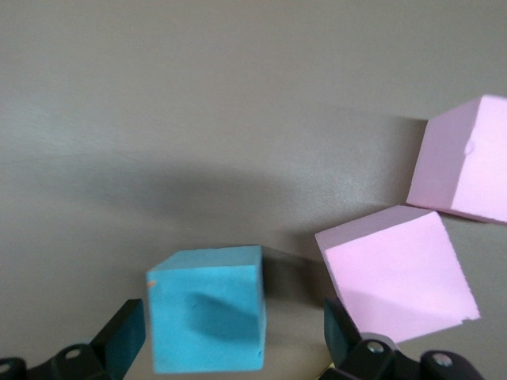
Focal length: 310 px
Suppose a bug flipped the camera feed horizontally. Would the pink block at pixel (402, 288) then show up to the right or left of the light blue block at pixel (204, 292)?
Left
Sweeping the light blue block at pixel (204, 292) farther from the pink block at pixel (402, 288): fingers go on which side of the light blue block at pixel (204, 292), right or left, in the camera view?
Right
